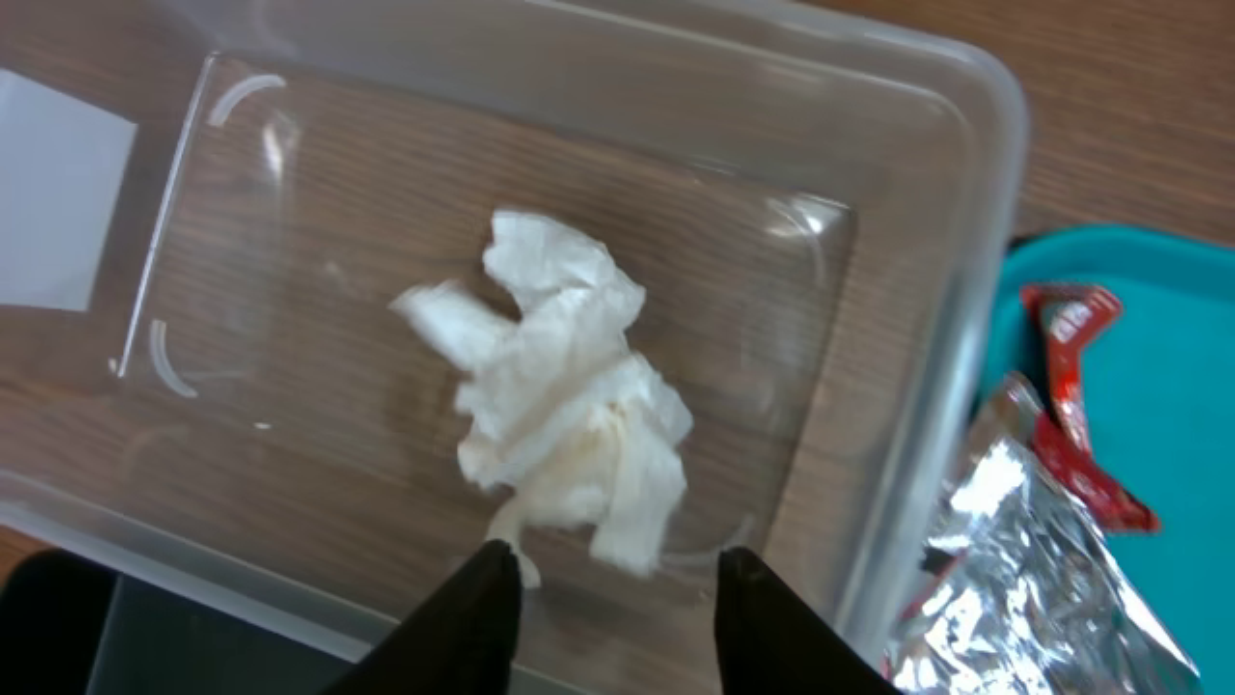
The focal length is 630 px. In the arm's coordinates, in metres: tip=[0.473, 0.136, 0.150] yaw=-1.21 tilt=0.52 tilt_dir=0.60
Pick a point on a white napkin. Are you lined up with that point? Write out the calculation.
White napkin: pixel (581, 417)
Spot straight below the gripper: (659, 473)
Offset right in the picture ≈ -0.025 m
Offset up in the picture ≈ 0.017 m
Picture right, in the arm's axes = (cos(yaw), sin(yaw)) = (cos(-1.21), sin(-1.21)) = (0.353, -0.936)
Picture up, in the arm's axes = (-sin(yaw), cos(yaw)) = (0.936, 0.353)
Move = offset right × picture right + offset up × picture up = -0.025 × (0.353, -0.936) + 0.017 × (0.936, 0.353) = (0.007, 0.029) m
Target = tip + move = (0.473, 0.136) + (0.007, 0.029) = (0.480, 0.165) m
Length of the move = √(0.007² + 0.029²) = 0.030 m
Lined up (within 0.02 m)? 0.030 ≥ 0.02, so no
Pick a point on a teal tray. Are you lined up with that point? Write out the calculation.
Teal tray: pixel (1160, 360)
Spot straight below the gripper: (659, 473)
Offset right in the picture ≈ 0.176 m
Offset up in the picture ≈ 0.038 m
Picture right, in the arm's axes = (cos(yaw), sin(yaw)) = (cos(-1.21), sin(-1.21)) = (0.353, -0.936)
Picture up, in the arm's axes = (-sin(yaw), cos(yaw)) = (0.936, 0.353)
Move = offset right × picture right + offset up × picture up = 0.176 × (0.353, -0.936) + 0.038 × (0.936, 0.353) = (0.098, -0.151) m
Target = tip + move = (0.473, 0.136) + (0.098, -0.151) = (0.571, -0.015) m
Length of the move = √(0.098² + (-0.151)²) = 0.180 m
Lined up (within 0.02 m)? 0.180 ≥ 0.02, so no
